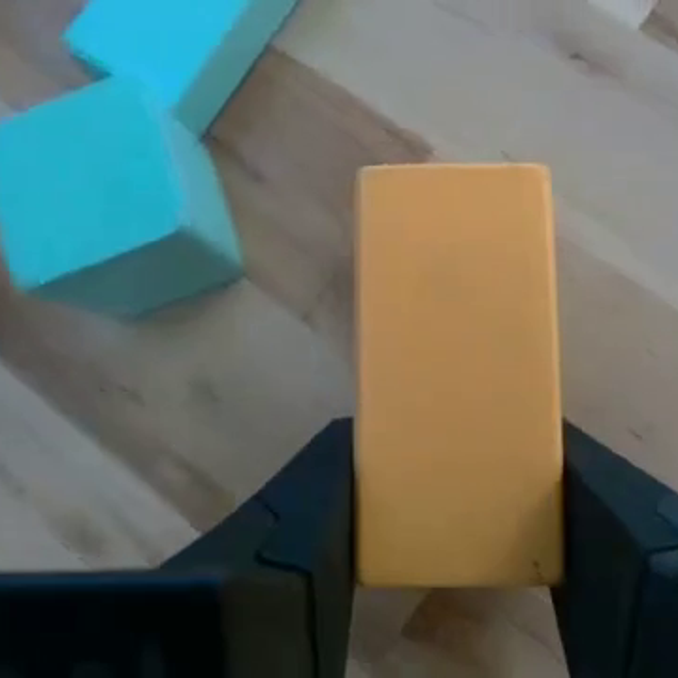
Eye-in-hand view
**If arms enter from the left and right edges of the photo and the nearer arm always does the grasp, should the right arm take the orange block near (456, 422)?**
Yes.

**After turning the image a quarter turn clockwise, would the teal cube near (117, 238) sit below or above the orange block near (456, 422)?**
Above.

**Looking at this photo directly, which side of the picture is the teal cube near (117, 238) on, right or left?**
Left.

